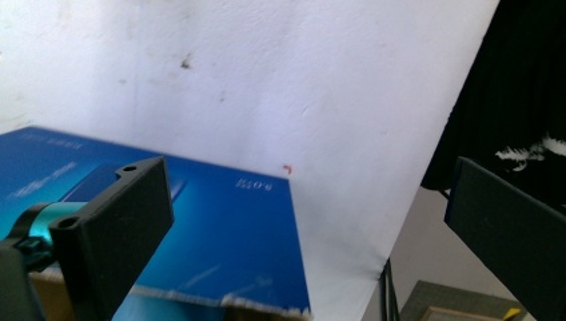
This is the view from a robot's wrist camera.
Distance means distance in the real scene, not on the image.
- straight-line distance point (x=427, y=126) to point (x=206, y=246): 24.0 centimetres
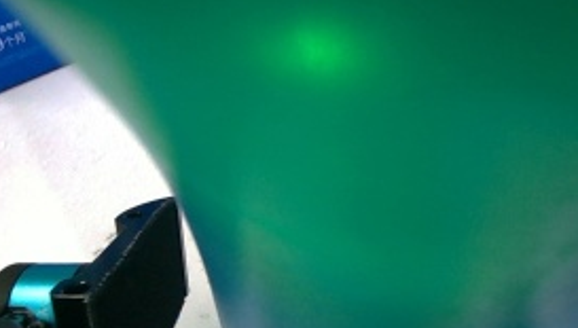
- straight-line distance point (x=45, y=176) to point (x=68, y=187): 2.0 centimetres
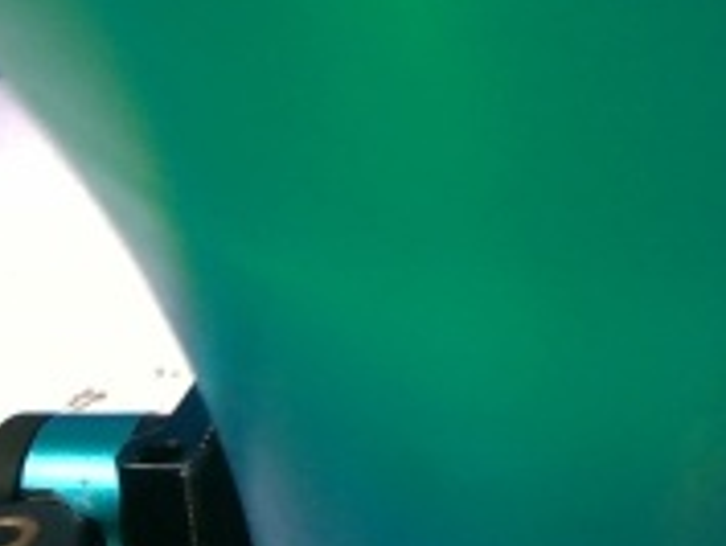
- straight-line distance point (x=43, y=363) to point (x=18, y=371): 0.6 centimetres
